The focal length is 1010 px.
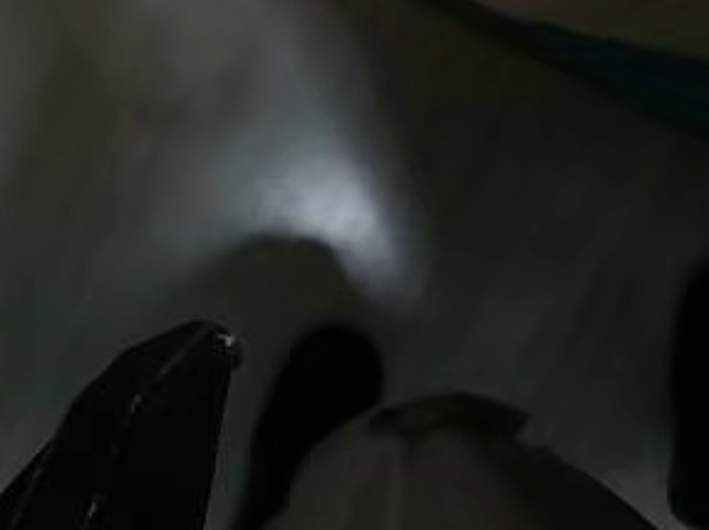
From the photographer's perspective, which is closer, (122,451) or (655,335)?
(122,451)

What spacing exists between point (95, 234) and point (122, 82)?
91mm

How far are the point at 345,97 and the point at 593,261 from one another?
7.55 inches

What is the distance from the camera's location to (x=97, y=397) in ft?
0.289

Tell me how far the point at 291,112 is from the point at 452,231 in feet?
0.408

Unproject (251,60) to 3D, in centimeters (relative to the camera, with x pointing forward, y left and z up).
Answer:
(60.3, 5.9, 12.1)

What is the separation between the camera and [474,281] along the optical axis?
0.646m

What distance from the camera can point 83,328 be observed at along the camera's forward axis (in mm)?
625

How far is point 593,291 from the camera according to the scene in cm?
65.2

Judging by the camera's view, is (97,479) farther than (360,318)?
No

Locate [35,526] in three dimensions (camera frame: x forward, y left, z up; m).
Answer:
(0.076, 0.023, -0.019)

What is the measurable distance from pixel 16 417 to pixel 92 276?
0.096 metres

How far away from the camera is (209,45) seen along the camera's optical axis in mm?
600

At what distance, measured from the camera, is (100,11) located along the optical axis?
1.960 feet

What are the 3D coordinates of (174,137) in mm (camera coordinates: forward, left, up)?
(616, 106, 76)

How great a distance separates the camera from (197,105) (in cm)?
61.3

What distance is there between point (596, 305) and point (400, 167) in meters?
0.158

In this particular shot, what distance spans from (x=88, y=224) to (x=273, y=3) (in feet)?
0.561

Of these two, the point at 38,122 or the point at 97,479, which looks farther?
the point at 38,122

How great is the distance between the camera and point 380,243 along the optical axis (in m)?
0.636

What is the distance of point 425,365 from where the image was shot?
646mm
